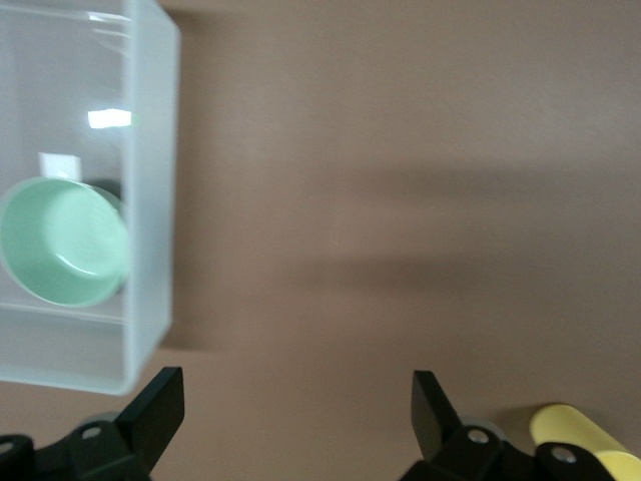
### what is distance of the spot at (53, 224) to the camera
(in millimetres)
386 millimetres

### Compute the depth of the spot at (423, 150) in camera coordinates. (in millimetres)
366 millimetres

### Find the depth of the spot at (450, 385). (in millimetres)
426 millimetres

### How far is the spot at (324, 198) from me, looking through this camera (millimetres)?
379 millimetres

